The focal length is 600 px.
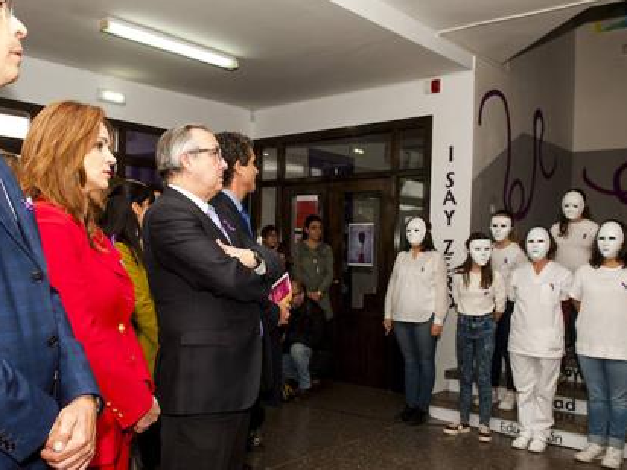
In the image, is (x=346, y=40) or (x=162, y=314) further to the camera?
(x=346, y=40)

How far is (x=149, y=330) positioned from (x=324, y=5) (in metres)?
2.72

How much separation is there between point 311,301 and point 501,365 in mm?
1748

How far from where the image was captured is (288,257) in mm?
6897

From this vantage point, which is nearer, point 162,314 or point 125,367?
point 125,367

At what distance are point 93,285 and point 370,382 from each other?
5.07 meters

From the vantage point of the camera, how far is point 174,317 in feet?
6.36

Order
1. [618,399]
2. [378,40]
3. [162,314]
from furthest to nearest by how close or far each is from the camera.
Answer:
[378,40], [618,399], [162,314]

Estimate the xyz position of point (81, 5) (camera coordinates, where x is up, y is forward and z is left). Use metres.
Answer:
(1.62, 4.15, 1.64)

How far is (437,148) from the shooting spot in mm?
5844

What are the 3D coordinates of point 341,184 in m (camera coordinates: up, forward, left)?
(0.54, 6.53, -0.30)

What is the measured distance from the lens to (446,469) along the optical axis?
381 cm

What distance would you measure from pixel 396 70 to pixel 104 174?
4526 mm

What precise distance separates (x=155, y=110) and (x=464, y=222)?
3330 millimetres

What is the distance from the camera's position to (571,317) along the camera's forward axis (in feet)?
17.3

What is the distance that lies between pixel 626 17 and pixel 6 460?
8.70 m

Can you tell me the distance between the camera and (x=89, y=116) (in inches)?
62.8

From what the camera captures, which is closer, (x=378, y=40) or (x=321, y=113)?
(x=378, y=40)

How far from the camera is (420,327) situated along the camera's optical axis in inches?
192

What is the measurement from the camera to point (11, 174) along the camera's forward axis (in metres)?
1.15

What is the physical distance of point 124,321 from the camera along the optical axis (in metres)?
1.68

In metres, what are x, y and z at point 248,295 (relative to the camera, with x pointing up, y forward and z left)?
(-0.19, 1.90, 0.21)

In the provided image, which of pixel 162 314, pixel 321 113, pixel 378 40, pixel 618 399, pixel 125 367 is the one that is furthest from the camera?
pixel 321 113
